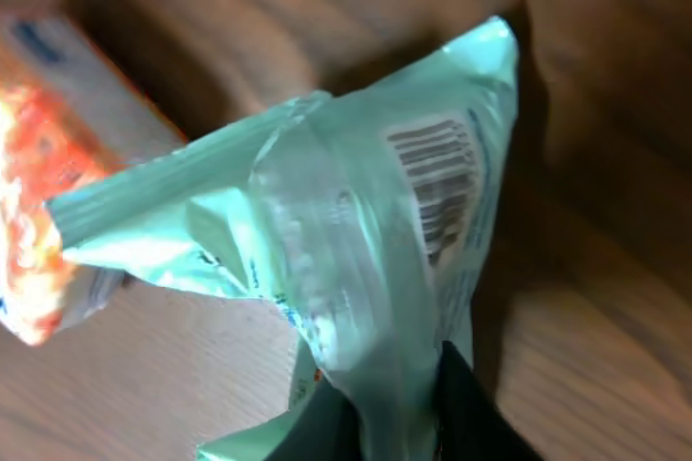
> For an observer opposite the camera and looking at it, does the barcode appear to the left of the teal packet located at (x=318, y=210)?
Yes.
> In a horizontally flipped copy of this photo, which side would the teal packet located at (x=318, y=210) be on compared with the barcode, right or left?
Right.
